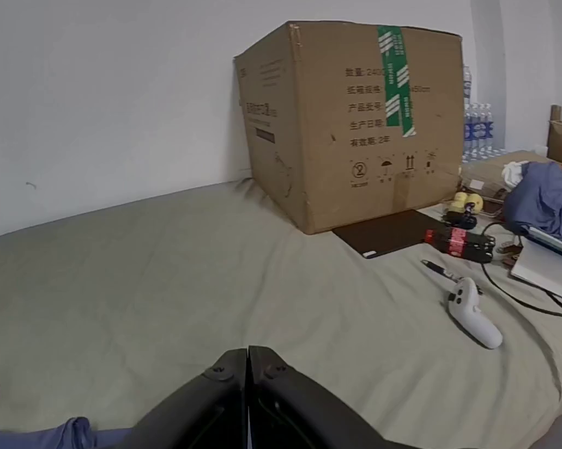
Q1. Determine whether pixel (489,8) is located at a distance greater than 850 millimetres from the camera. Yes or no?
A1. Yes

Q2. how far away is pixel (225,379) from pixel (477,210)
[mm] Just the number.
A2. 856

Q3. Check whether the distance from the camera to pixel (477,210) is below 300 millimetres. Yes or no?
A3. No

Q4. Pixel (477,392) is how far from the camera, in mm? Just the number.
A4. 312

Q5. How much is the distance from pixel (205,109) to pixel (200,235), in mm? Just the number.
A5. 584

